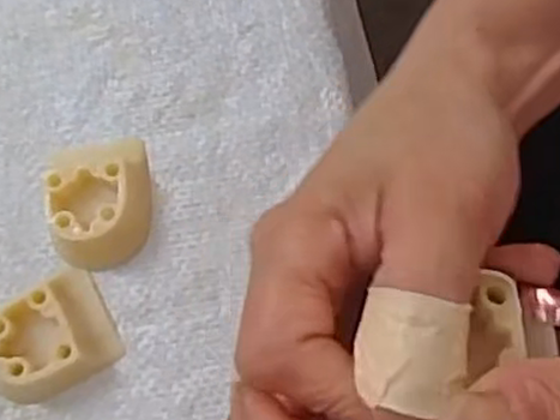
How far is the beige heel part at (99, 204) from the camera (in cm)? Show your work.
Edge pixels: (99, 144), (98, 271)
Actual span ~ 4.7 cm
Apparent span = sqrt((99 - 98)**2 + (271 - 144)**2) = 127 px
Focal length ~ 850 px
Depth = focal length * actual span / apparent span = 850 * 4.7 / 127 = 31.5 cm
